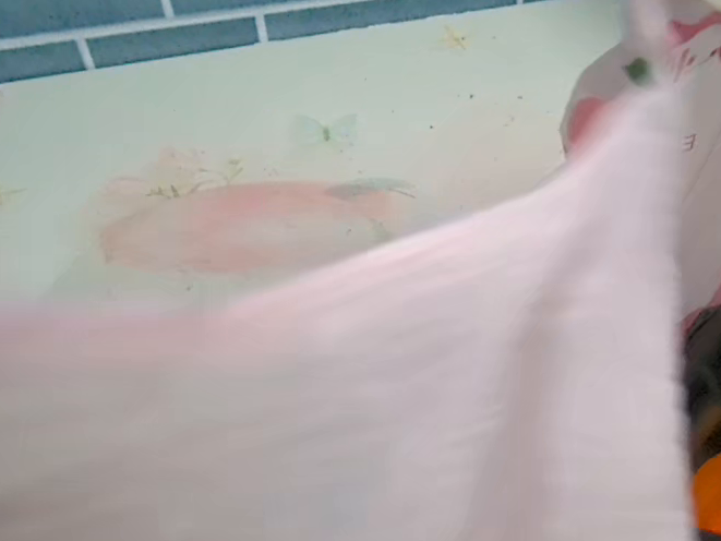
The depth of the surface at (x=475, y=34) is sixty-three centimetres.
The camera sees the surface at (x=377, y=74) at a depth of fifty-seven centimetres.
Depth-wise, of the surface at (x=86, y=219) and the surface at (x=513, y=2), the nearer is the surface at (x=86, y=219).
